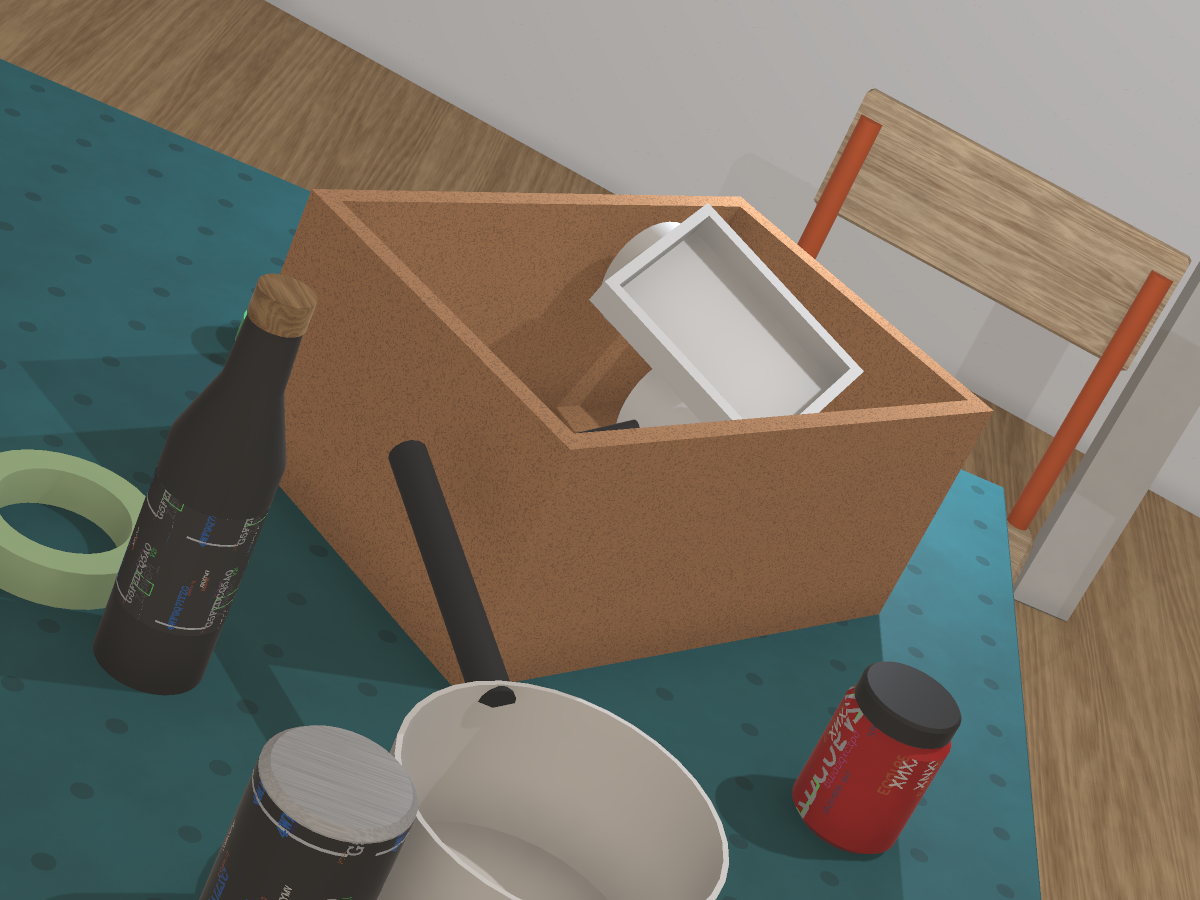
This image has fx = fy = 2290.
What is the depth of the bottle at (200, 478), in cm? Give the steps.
Physical size ≈ 5.9 cm
Opposite edges: (158, 462), (270, 505)
Size in the image = √((270 - 158)² + (505 - 462)²) = 120 px
Distance from the camera = focal length · physical size / size in the image = 2290 · 5.9 / 120 = 112.6 cm
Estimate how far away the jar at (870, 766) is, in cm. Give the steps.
Physical size ≈ 11.1 cm
Opposite edges: (825, 841), (926, 674)
Size in the image = √((926 - 825)² + (841 - 674)²) = 195 px
Distance from the camera = focal length · physical size / size in the image = 2290 · 11.1 / 195 = 130.4 cm
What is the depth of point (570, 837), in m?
1.186
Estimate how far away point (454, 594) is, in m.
1.176
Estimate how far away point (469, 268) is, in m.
1.462
